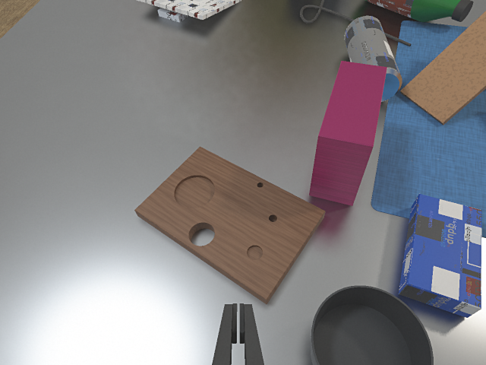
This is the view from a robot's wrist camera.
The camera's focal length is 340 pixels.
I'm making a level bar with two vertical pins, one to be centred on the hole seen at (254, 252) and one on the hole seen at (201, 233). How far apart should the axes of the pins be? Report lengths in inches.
2.2
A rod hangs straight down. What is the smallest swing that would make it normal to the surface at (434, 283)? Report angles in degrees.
0
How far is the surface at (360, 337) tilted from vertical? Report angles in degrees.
90
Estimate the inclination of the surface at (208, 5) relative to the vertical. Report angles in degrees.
82
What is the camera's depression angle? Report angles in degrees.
53
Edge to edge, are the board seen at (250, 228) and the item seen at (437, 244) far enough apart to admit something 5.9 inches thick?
No.
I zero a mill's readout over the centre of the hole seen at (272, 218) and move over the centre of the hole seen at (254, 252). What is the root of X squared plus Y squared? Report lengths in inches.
1.6
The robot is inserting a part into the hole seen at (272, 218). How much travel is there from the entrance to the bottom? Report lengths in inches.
0.3
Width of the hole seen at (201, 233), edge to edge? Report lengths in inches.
1.0
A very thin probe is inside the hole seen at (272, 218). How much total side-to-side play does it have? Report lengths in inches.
0.3
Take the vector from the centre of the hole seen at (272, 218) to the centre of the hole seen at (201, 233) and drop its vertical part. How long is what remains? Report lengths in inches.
2.9
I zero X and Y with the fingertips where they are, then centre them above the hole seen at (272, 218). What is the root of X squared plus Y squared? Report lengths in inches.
5.7
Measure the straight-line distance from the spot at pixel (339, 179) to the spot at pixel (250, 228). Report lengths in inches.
3.9
